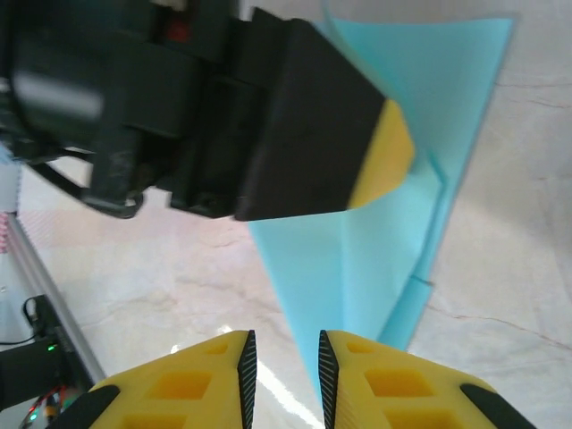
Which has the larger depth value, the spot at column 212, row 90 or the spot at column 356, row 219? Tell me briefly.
The spot at column 356, row 219, I'd say.
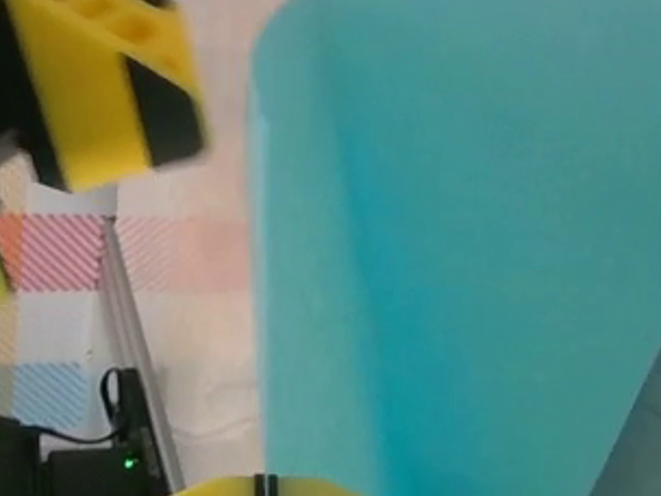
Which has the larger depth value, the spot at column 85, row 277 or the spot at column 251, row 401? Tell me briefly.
The spot at column 85, row 277, I'd say.
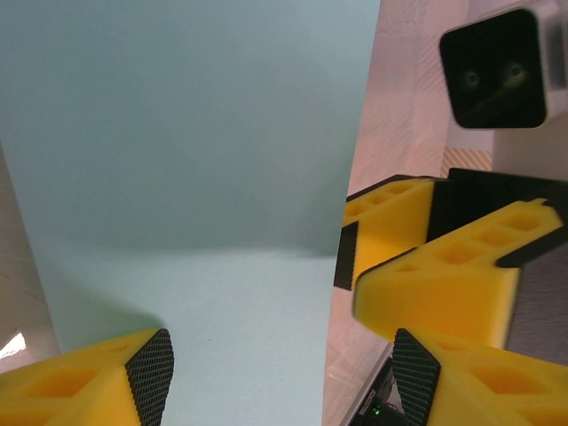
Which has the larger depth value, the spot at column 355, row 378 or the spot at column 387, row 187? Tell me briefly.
The spot at column 355, row 378, I'd say.
